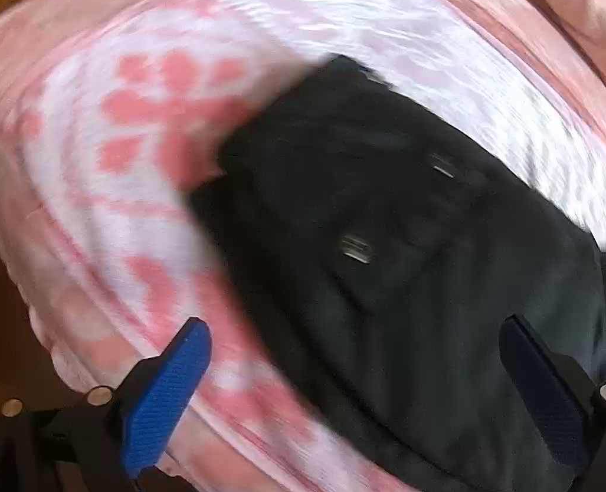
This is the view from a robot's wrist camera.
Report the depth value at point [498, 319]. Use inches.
roughly 6.8 inches

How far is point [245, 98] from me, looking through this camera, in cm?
roughly 24.1 centimetres

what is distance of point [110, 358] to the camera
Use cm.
roughly 15.6 centimetres

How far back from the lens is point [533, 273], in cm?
roughly 18.7 centimetres

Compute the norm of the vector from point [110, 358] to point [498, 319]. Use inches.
roughly 8.0 inches

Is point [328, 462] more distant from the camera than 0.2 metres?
no

